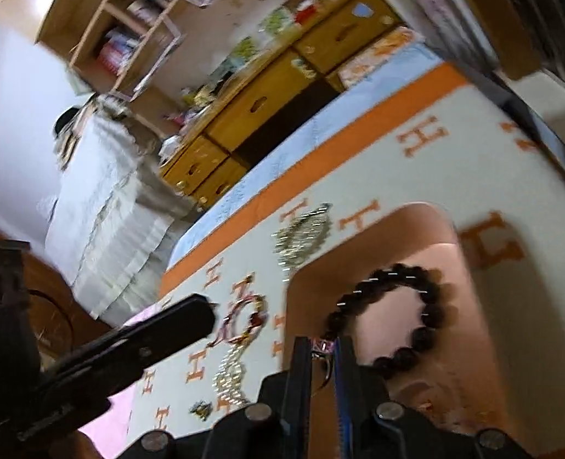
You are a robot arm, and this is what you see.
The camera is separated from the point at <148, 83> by 56in.
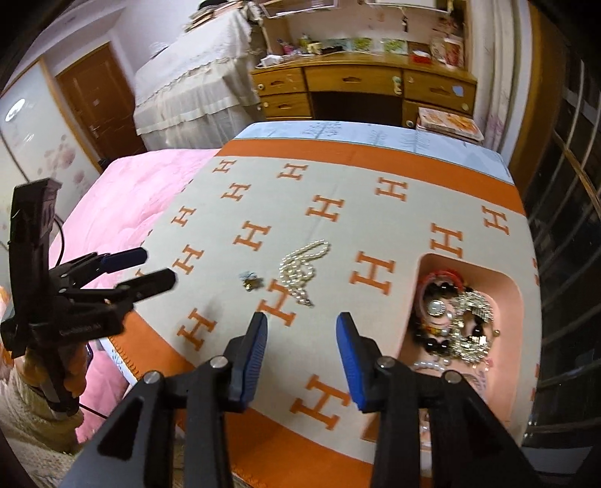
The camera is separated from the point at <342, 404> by 7in.
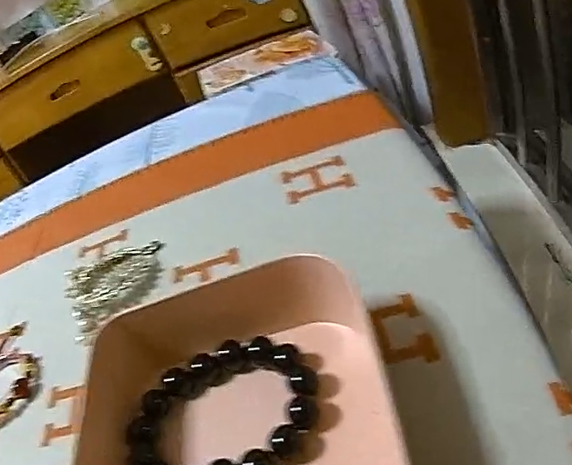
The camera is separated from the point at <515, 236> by 30in.
